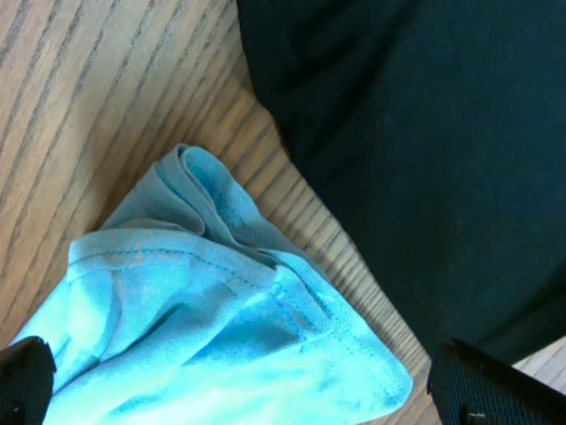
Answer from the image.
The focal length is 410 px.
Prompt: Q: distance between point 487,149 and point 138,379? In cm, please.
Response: 18.7 centimetres

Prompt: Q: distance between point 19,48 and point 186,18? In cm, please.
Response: 6.6 centimetres

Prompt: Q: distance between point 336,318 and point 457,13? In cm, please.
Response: 13.7 centimetres

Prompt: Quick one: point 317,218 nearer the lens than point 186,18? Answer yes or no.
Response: no

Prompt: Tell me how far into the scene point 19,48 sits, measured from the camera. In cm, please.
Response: 14.6 centimetres

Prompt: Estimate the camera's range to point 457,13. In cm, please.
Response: 16.6 centimetres

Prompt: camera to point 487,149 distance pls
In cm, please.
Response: 19.0 centimetres

